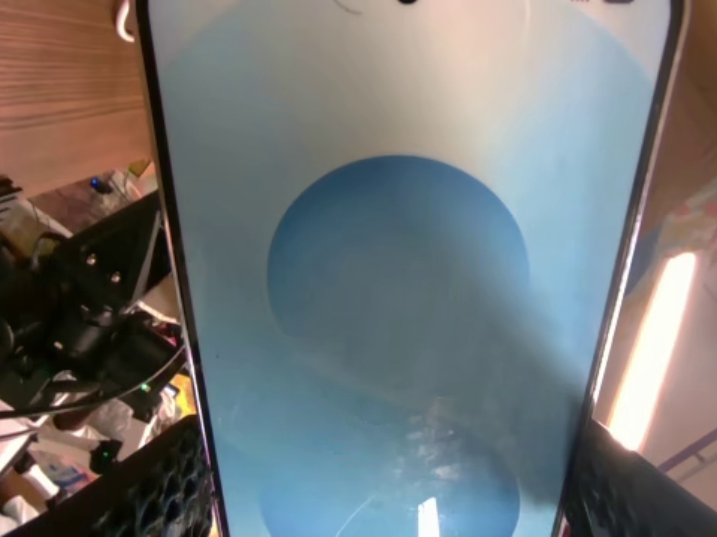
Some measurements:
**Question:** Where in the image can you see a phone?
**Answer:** (x=390, y=269)

